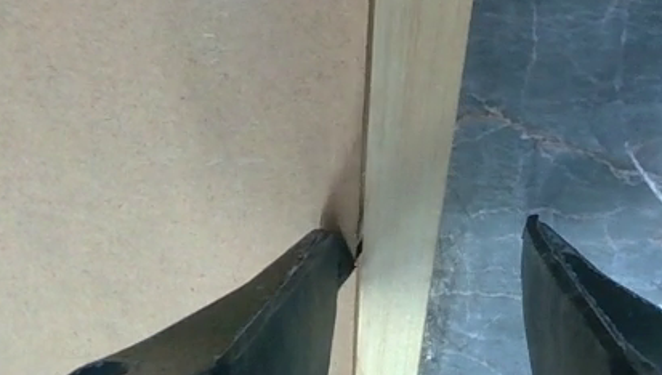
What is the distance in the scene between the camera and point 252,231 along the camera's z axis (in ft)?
0.53

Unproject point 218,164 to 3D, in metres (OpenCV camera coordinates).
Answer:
(-0.023, -0.005, 0.151)

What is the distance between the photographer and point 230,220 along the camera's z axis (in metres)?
0.16

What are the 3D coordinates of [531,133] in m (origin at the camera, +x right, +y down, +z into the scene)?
(0.041, -0.011, 0.135)

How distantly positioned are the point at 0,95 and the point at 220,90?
4.5 centimetres

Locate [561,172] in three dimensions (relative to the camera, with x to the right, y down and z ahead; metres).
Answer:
(0.049, -0.003, 0.140)

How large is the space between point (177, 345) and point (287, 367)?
0.073 ft

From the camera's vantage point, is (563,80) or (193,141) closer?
(563,80)

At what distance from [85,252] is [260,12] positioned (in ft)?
0.26

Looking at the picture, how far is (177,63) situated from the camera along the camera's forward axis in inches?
5.38

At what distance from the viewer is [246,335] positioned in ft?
0.29

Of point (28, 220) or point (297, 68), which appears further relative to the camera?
point (28, 220)

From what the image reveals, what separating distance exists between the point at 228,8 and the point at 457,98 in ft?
0.15

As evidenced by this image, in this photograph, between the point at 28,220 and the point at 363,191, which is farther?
the point at 28,220

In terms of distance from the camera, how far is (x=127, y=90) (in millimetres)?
143

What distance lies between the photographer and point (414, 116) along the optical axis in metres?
0.14

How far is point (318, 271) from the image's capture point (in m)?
0.13

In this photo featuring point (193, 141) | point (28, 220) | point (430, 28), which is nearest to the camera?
point (430, 28)

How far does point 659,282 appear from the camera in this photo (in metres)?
0.15

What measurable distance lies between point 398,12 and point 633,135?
0.176ft

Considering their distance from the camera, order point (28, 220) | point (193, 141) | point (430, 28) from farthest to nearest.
point (28, 220) → point (193, 141) → point (430, 28)

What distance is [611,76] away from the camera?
0.405 feet
